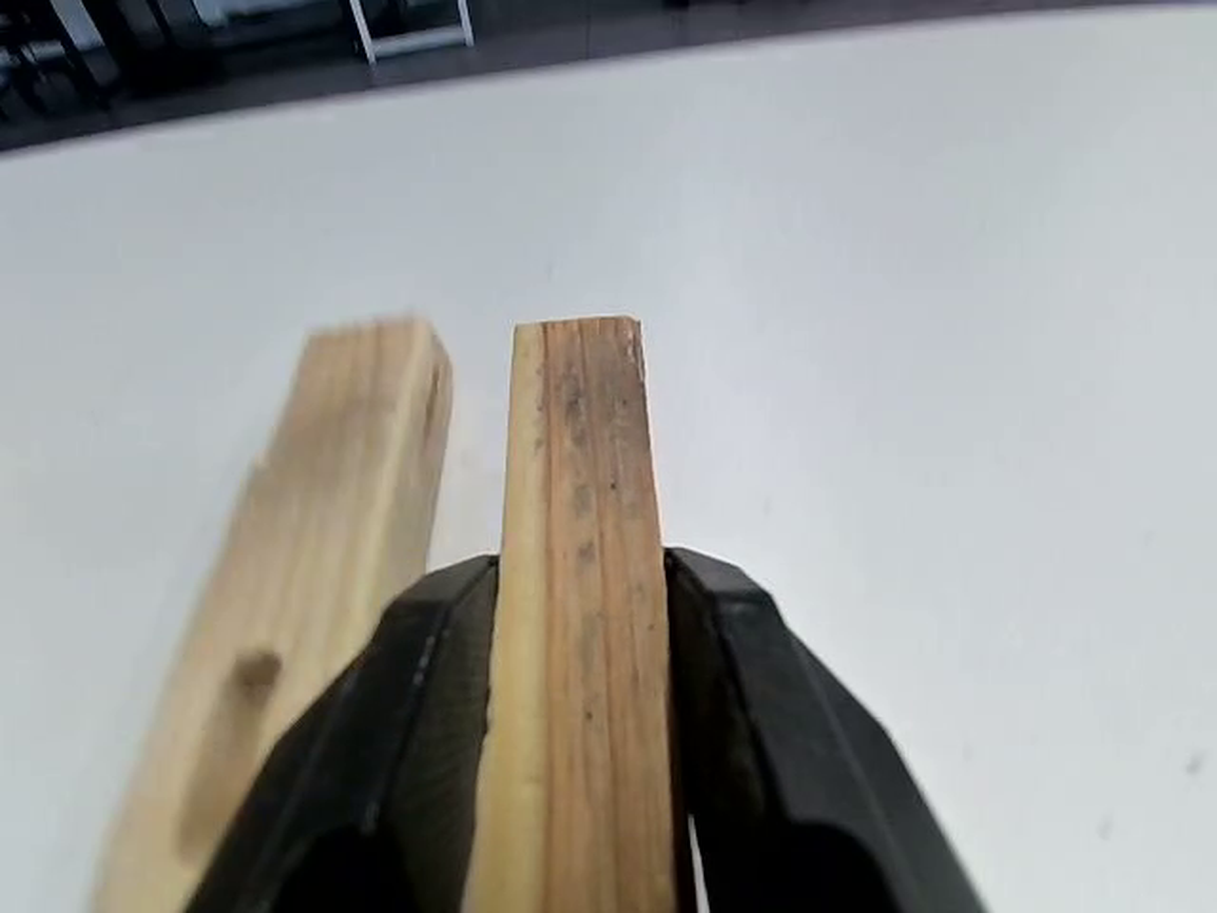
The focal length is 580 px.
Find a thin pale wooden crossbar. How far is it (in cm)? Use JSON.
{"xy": [577, 428], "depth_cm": 11.3}
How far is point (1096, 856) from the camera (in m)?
0.106
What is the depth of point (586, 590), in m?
0.091
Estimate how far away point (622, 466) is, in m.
0.107
